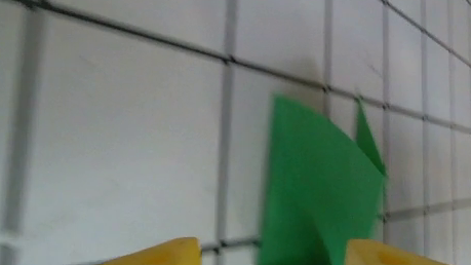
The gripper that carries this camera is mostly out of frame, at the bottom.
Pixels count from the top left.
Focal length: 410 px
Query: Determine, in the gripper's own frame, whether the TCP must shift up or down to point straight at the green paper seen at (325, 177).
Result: down
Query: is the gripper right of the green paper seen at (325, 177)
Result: no
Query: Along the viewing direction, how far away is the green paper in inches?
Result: 10.6
